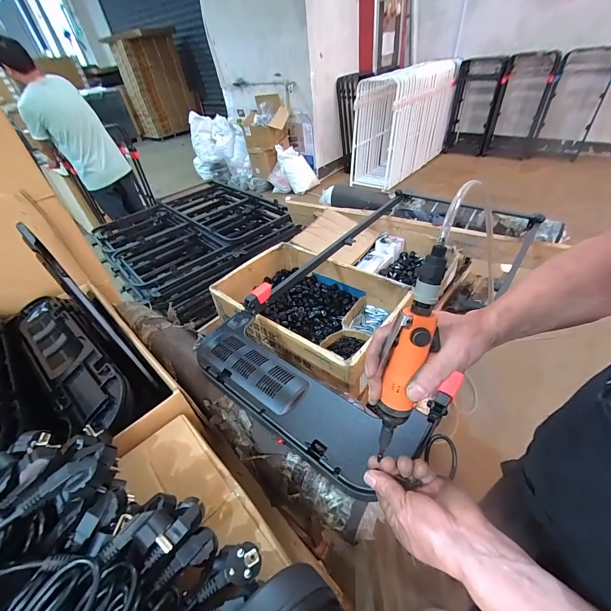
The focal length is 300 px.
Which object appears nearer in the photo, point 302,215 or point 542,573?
point 542,573

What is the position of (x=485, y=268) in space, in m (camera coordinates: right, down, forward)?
(0.711, -0.148, 1.186)

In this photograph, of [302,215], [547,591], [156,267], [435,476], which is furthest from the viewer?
[156,267]

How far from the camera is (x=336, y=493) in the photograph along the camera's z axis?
465 millimetres

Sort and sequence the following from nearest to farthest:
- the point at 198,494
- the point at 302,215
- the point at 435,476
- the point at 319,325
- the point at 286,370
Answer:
the point at 435,476 < the point at 198,494 < the point at 286,370 < the point at 319,325 < the point at 302,215

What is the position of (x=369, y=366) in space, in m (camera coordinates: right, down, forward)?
(0.072, 0.068, 0.334)

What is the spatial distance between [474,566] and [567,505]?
10.5cm

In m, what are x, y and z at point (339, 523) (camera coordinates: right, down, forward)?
(0.051, 0.328, 0.451)

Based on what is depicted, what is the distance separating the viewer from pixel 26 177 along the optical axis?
682 millimetres

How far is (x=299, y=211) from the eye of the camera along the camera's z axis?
1.41 meters

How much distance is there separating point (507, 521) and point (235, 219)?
230.6 cm

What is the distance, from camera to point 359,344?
85.1 centimetres

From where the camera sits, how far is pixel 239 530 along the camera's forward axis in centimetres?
39.4

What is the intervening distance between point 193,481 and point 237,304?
1.610 feet

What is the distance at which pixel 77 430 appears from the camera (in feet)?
1.65

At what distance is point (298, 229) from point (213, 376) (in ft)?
4.73

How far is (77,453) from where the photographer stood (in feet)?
1.20

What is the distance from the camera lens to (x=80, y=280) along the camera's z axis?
2.686ft

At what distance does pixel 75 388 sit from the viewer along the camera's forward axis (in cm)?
55.4

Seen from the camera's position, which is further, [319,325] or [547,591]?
[319,325]

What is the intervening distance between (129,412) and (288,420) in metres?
0.29

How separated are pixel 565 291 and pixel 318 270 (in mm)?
733
